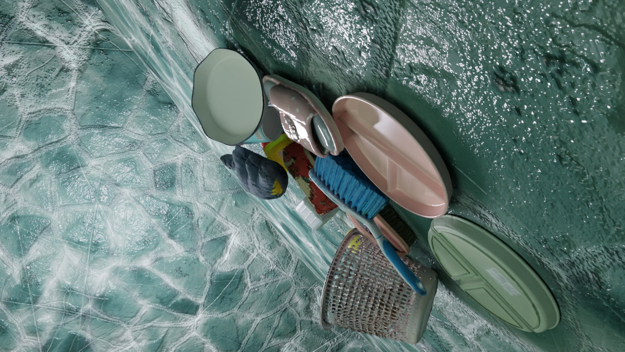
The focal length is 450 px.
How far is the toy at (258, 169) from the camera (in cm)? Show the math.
Edge pixels: (220, 158), (286, 189)
Physical size across the line of sight: about 17.0 cm
Size in the image = sqrt((286 - 220)^2 + (189 - 158)^2) = 73 px
Distance = focal length * physical size / size in the image = 450 * 17.0 / 73 = 104.8 cm
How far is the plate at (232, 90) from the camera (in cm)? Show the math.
Edge pixels: (228, 49), (228, 145)
Physical size across the line of sight: about 20.8 cm
Size in the image = 145 - 49 = 96 px
Distance = focal length * physical size / size in the image = 450 * 20.8 / 96 = 97.5 cm
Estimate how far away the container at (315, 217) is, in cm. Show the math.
Edge pixels: (312, 229), (337, 208)
Physical size across the line of sight: about 8.4 cm
Size in the image = sqrt((337 - 312)^2 + (229 - 208)^2) = 33 px
Distance = focal length * physical size / size in the image = 450 * 8.4 / 33 = 114.5 cm
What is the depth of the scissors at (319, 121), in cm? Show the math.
Edge pixels: (310, 93), (337, 154)
Physical size across the line of sight: about 11.3 cm
Size in the image = sqrt((337 - 310)^2 + (154 - 93)^2) = 67 px
Distance = focal length * physical size / size in the image = 450 * 11.3 / 67 = 75.9 cm
